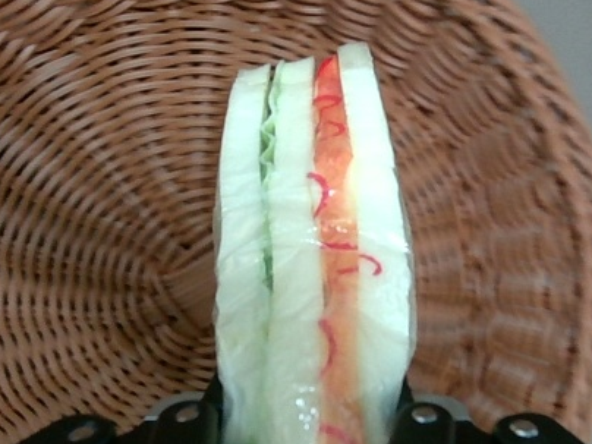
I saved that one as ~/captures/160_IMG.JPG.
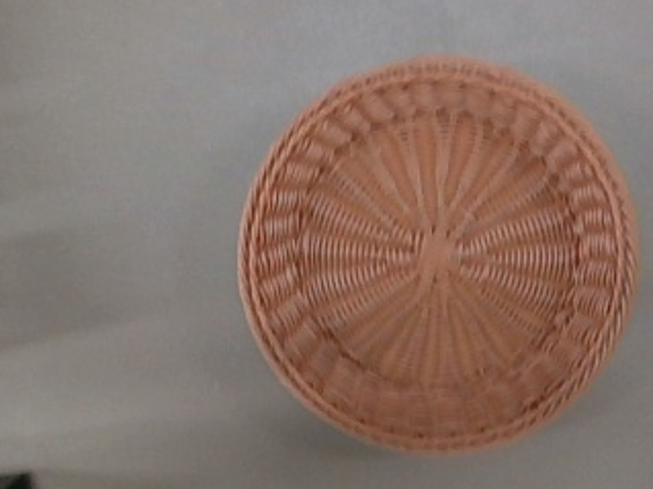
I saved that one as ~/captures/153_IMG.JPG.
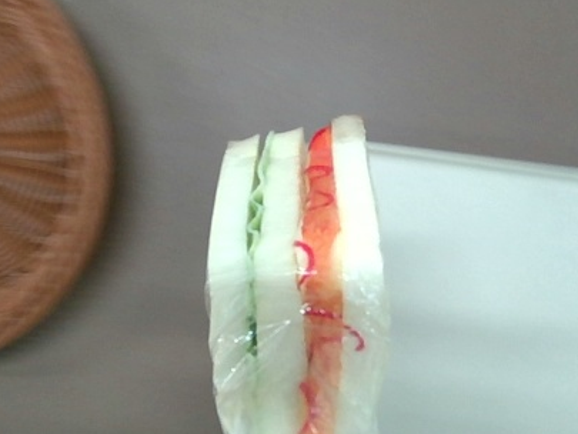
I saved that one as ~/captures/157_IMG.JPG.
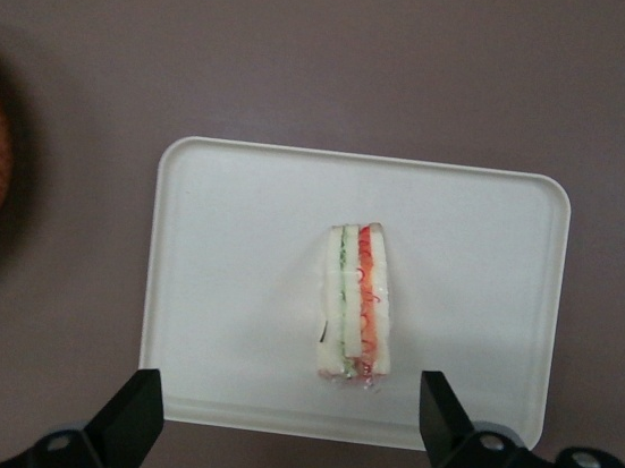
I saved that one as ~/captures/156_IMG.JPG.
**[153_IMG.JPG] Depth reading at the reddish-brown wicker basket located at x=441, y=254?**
around 61.5cm

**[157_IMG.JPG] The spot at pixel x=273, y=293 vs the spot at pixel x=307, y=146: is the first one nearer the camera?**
yes

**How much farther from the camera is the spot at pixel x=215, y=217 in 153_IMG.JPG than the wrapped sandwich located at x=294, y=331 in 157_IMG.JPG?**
52.0cm

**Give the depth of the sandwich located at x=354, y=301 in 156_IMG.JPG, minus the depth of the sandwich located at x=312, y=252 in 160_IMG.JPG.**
21.0cm

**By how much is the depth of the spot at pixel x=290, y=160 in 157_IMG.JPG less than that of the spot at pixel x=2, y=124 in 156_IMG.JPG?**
23.7cm

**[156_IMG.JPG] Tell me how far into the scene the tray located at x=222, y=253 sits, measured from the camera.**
around 41.6cm

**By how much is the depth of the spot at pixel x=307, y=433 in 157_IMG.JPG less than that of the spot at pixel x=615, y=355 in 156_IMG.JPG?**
27.7cm

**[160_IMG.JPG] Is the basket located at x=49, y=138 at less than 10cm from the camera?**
no

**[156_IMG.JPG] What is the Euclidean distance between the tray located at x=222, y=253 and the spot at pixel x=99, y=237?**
around 12.0cm

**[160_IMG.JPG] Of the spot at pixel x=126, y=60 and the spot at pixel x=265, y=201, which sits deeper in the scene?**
the spot at pixel x=126, y=60

